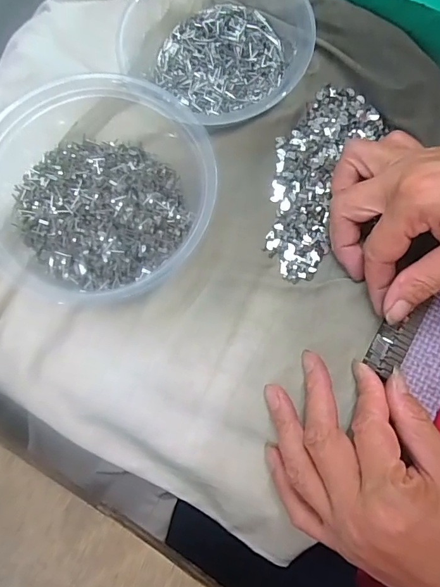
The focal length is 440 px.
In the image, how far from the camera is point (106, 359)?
10.65 inches

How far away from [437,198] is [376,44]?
0.479 feet

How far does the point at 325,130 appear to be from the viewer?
0.949ft

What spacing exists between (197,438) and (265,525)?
2.45 inches

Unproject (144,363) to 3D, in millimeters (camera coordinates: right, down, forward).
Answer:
(-45, 42, 267)

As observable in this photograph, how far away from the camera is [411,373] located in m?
0.264

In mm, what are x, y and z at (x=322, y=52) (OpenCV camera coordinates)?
(72, -169, 297)

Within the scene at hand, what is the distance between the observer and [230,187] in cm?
29.1

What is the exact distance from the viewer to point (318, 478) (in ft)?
0.745

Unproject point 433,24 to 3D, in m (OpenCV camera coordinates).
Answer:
(0.142, -0.179, 0.280)

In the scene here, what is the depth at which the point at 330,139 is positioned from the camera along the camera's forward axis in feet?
0.936

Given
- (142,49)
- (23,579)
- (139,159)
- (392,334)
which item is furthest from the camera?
(142,49)

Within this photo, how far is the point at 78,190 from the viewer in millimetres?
264

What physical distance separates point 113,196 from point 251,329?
0.385 ft

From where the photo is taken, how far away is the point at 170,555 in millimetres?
222

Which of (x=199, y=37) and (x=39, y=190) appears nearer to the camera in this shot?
(x=39, y=190)

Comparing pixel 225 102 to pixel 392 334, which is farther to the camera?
pixel 225 102

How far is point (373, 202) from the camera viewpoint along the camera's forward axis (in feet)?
0.797

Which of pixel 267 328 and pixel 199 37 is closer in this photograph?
pixel 267 328

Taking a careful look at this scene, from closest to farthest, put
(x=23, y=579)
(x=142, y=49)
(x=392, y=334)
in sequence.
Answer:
1. (x=23, y=579)
2. (x=392, y=334)
3. (x=142, y=49)

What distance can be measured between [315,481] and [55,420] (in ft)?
0.509

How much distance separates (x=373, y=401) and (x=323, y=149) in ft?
0.528

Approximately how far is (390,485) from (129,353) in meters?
0.157
